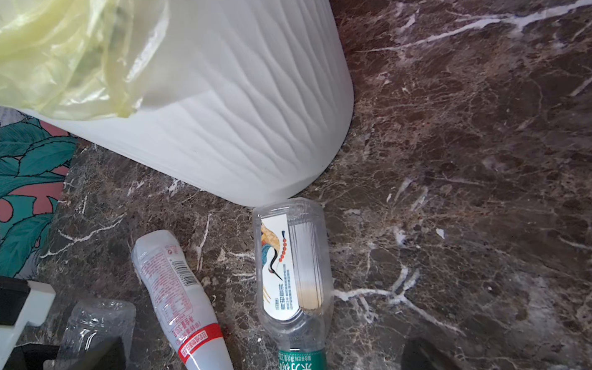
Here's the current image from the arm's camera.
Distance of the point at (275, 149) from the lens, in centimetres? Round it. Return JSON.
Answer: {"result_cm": 24}
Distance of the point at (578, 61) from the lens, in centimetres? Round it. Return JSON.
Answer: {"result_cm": 25}
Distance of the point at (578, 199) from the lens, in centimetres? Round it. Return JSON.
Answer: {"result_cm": 22}
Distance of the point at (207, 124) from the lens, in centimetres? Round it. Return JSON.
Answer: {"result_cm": 18}
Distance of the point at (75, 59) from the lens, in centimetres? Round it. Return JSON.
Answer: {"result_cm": 11}
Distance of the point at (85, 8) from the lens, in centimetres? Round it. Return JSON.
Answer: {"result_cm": 10}
